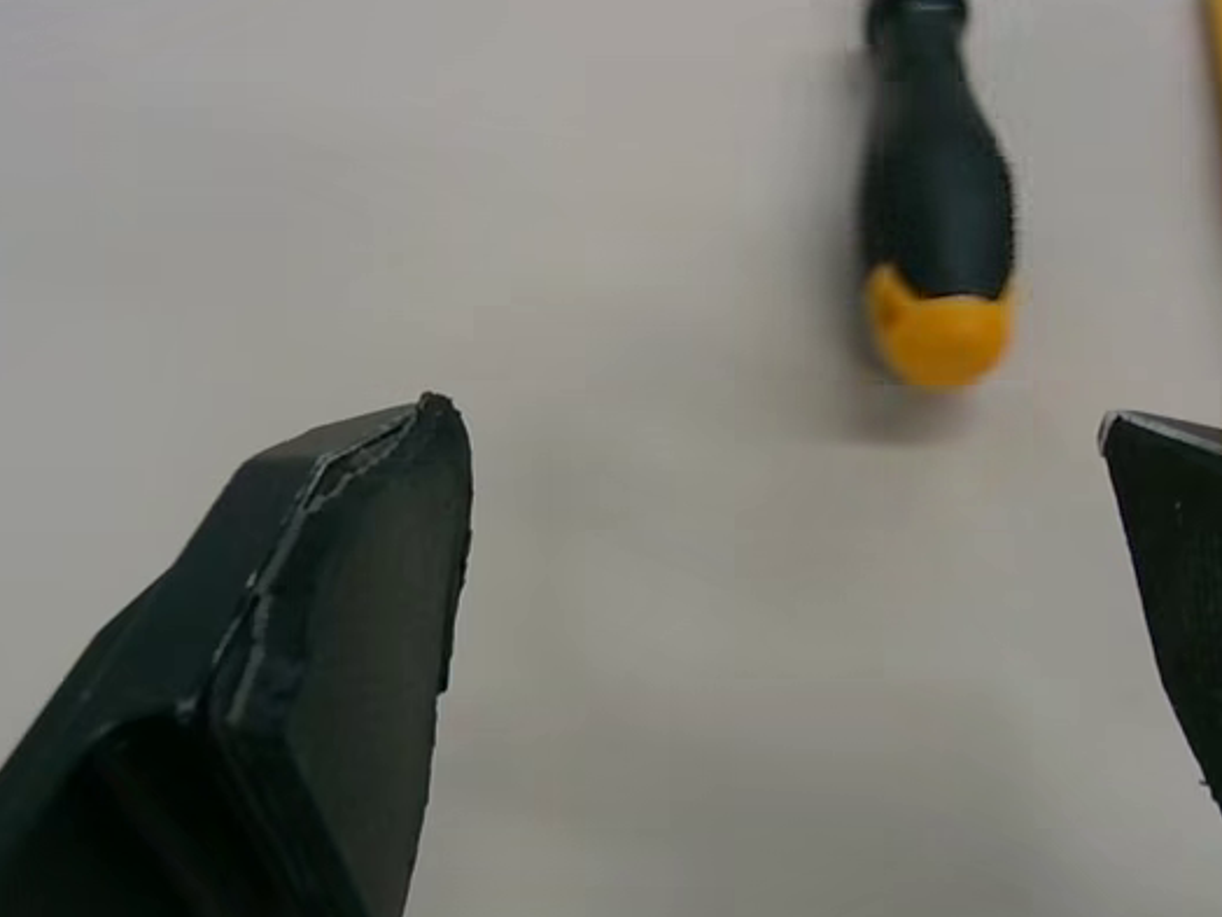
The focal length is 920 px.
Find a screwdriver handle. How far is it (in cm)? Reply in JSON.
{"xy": [936, 187], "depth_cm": 15.7}
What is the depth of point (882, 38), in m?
0.192
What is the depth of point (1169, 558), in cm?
8.4
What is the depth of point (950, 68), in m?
0.178
